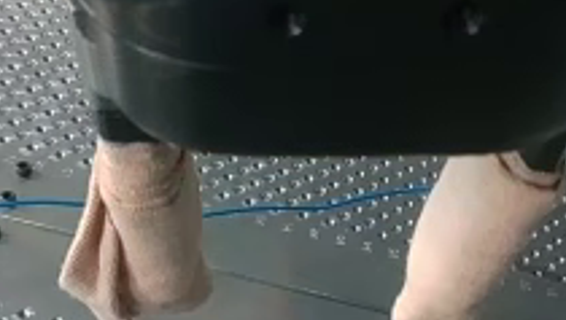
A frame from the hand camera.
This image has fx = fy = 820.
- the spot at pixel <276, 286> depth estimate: 541 mm
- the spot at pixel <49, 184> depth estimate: 560 mm
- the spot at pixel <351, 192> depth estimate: 625 mm
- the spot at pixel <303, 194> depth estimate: 612 mm
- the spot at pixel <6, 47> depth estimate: 655 mm
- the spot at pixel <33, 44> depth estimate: 666 mm
